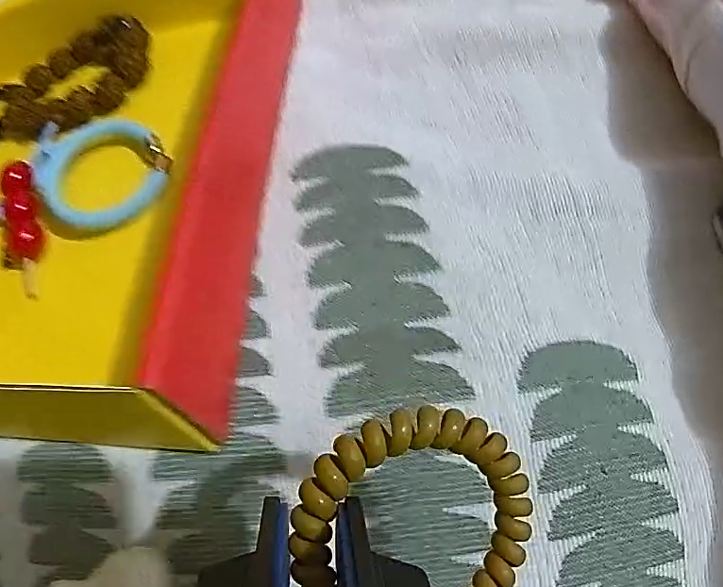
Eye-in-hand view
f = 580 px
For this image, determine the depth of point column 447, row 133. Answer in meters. 0.246 meters
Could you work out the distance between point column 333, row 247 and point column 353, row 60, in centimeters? 11.4 centimeters
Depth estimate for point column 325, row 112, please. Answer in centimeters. 25.8 centimeters
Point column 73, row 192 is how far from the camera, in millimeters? 256 millimeters
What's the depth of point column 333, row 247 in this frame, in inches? 8.7 inches
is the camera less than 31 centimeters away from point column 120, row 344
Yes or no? Yes
